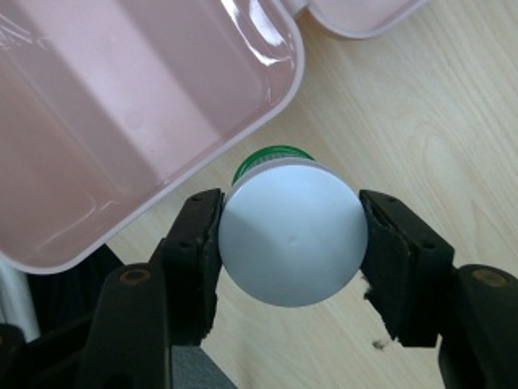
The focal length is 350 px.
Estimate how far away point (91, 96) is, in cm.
25.9
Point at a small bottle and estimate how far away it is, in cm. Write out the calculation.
Position in the image: (292, 242)
Edge pixels: (275, 305), (312, 161)
Apparent size = sqrt((312 - 275)^2 + (305 - 161)^2) = 149 px
True size ≈ 3.9 cm
Distance from the camera = focal length * true size / apparent size = 350 * 3.9 / 149 = 9.2 cm
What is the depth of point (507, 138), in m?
0.278
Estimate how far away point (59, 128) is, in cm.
26.2
